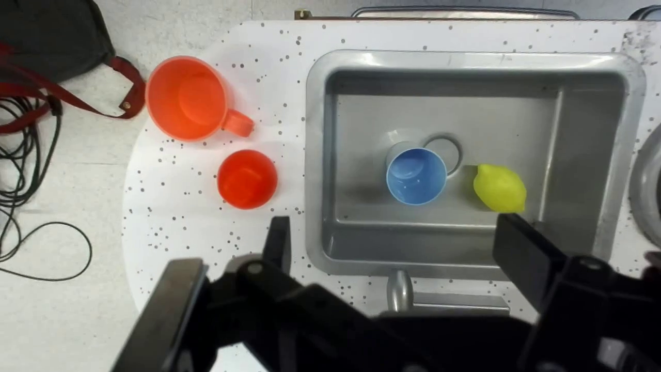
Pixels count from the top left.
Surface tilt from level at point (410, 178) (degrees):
30
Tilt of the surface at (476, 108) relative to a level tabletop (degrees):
1
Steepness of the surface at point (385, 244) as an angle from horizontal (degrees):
79
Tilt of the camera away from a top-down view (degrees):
14
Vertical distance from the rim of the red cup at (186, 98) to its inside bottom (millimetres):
39
